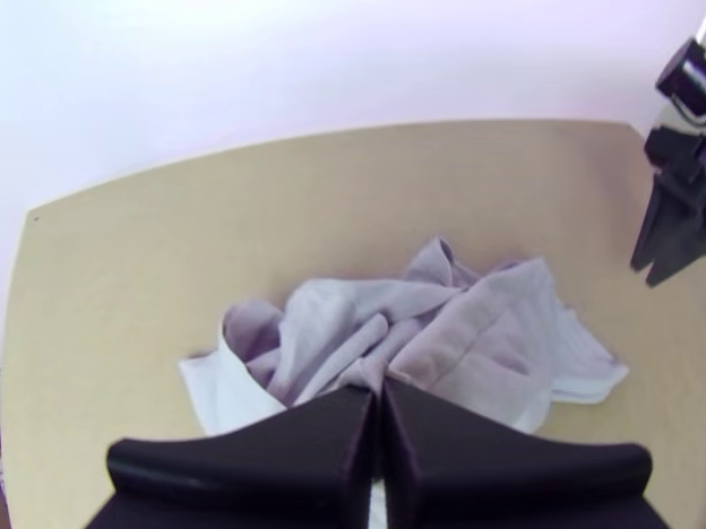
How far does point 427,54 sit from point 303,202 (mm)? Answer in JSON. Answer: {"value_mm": 288}
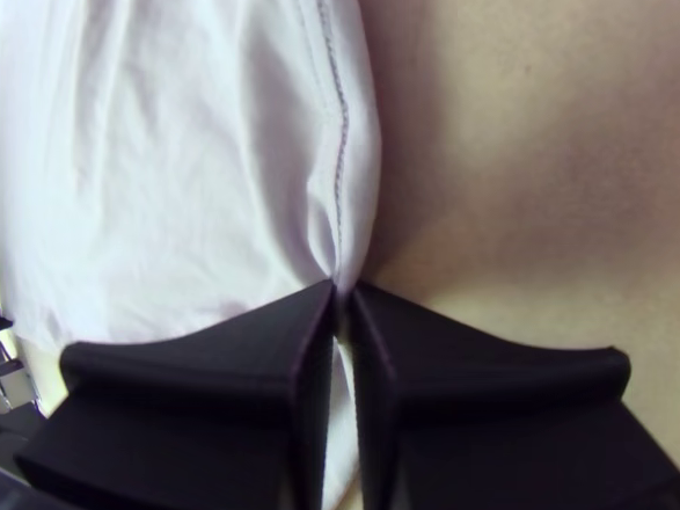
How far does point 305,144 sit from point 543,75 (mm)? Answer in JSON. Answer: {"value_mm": 67}
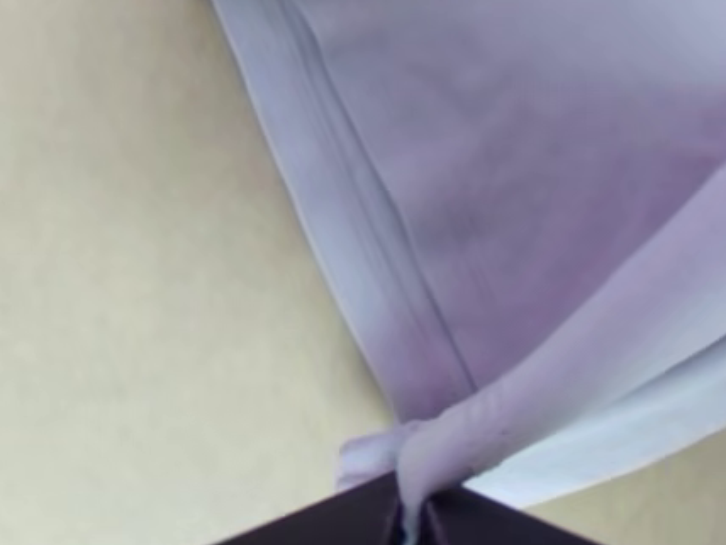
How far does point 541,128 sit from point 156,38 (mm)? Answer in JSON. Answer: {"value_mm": 116}
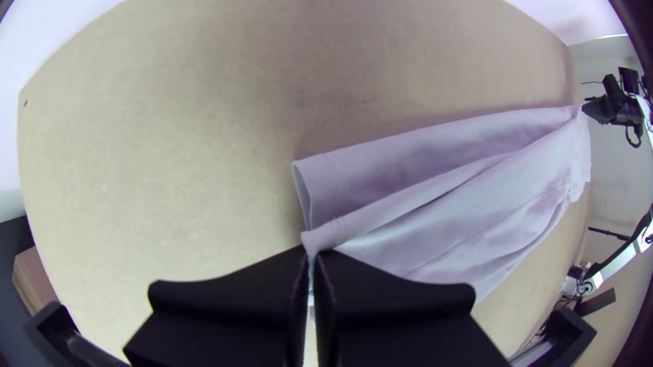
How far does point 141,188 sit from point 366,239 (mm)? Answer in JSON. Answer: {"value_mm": 135}
